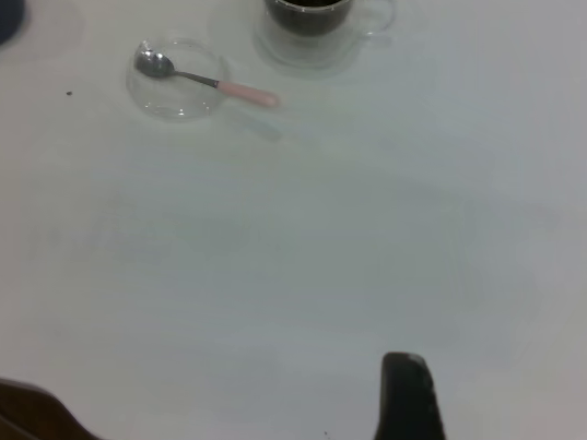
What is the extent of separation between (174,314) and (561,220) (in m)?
0.309

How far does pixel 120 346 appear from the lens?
46.2 cm

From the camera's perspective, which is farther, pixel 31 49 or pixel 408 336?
pixel 31 49

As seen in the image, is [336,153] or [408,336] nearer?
[408,336]

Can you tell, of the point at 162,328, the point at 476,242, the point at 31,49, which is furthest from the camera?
the point at 31,49

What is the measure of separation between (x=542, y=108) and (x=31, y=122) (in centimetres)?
43.1

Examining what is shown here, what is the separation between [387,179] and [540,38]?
21.9 centimetres

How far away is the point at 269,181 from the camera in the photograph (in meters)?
0.531

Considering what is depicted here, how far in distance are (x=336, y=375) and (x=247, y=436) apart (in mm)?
72

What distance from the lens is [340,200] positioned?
0.527m

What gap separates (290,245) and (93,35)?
266 millimetres

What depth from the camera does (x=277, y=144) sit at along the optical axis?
1.798 ft

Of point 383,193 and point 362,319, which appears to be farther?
point 383,193

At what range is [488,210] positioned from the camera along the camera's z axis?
0.530 m

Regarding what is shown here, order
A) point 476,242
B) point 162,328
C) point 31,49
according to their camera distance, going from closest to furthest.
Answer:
point 162,328 → point 476,242 → point 31,49

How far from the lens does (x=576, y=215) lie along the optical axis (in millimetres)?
532

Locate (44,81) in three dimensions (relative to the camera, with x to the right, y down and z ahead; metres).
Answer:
(-0.210, -0.117, 0.564)

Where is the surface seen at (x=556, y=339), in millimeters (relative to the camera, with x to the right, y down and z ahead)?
(189, 86, 481)

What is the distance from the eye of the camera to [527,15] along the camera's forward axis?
63.2 centimetres

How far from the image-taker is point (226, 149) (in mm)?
544

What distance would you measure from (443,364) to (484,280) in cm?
7.5

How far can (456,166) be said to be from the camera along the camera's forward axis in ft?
1.797

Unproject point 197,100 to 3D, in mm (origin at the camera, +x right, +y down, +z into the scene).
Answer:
(-82, -101, 564)
